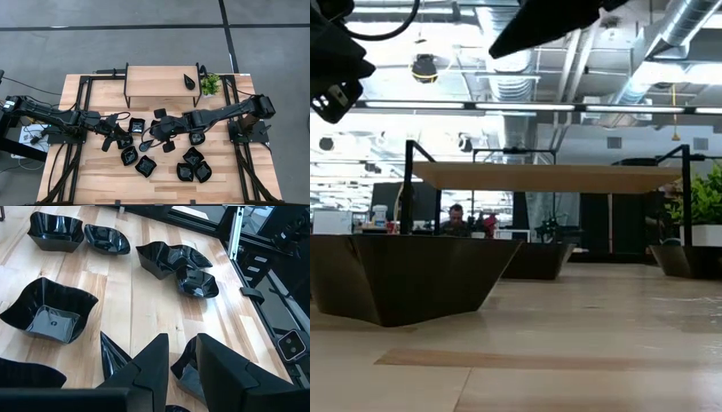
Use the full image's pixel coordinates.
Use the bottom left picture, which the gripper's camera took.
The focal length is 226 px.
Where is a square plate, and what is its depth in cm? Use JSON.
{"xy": [49, 311], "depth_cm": 31.2}
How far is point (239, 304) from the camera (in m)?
0.483
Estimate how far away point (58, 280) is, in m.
0.359
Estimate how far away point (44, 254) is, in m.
0.390
